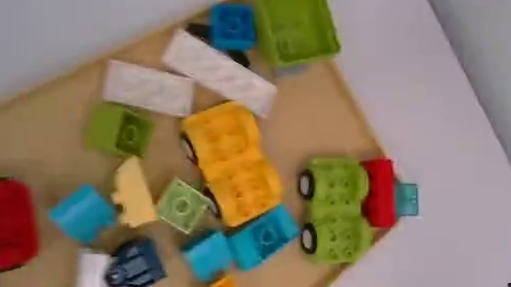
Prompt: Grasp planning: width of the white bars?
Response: 0.033 meters

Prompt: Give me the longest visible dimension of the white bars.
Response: 0.098 meters

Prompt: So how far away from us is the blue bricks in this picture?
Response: 0.342 meters

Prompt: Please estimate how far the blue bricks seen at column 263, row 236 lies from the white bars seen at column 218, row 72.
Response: 0.144 meters

